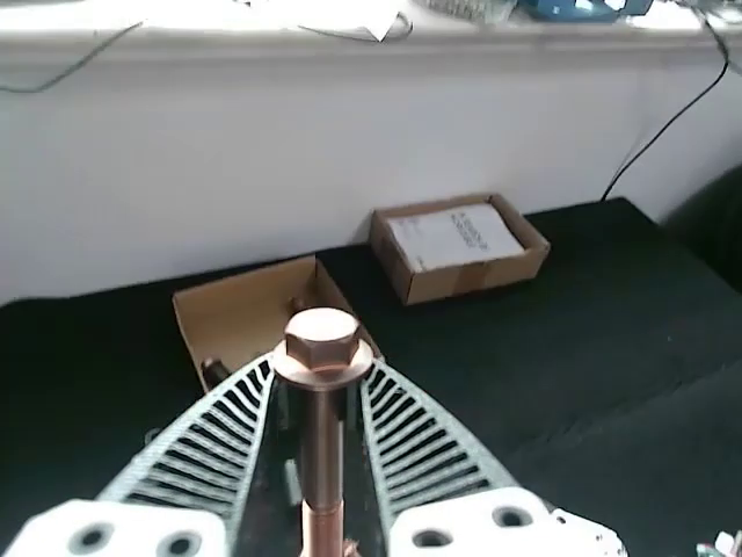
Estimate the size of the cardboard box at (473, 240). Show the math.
Actual size: about 18.9 cm
Edges: (380, 259), (535, 229)
Apparent size = sqrt((535 - 380)^2 + (259 - 229)^2) = 158 px
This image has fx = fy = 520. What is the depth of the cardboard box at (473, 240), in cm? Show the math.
Depth = focal length * actual size / apparent size = 520 * 18.9 / 158 = 62.2 cm
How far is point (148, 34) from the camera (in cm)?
37.6
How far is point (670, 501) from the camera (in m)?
0.453
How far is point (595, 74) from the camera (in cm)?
60.2
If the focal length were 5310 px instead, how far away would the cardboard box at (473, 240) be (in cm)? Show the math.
Depth = focal length * actual size / apparent size = 5310 * 18.9 / 158 = 635.2 cm
